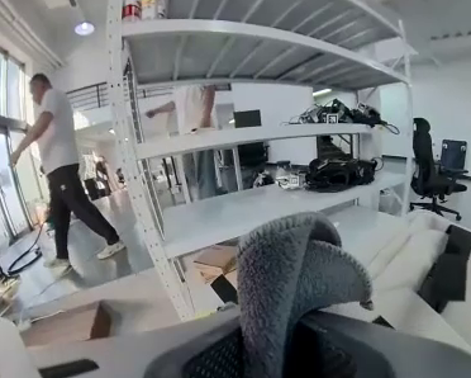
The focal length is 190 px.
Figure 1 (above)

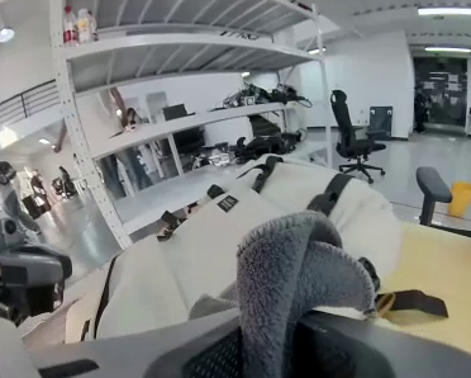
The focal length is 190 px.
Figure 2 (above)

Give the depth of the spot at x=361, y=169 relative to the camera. 220.7 centimetres.
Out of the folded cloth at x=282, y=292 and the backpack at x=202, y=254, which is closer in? The folded cloth.
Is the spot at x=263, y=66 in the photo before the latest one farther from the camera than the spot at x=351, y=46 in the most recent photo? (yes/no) No.
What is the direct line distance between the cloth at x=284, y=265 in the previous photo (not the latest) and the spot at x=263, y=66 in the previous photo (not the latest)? 131.2 centimetres.
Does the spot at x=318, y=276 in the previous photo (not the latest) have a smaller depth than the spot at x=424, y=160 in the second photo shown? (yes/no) Yes.
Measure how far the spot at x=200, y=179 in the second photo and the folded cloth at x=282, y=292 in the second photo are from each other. 125.2 centimetres.
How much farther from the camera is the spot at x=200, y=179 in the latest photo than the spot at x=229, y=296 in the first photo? 105.2 centimetres.
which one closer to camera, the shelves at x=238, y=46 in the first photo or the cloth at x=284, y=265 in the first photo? The cloth.
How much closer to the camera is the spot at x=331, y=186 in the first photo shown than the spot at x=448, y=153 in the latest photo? 125.2 centimetres.
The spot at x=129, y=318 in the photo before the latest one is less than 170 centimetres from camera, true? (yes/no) Yes.
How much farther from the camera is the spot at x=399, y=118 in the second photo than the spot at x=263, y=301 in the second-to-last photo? 354.4 centimetres.
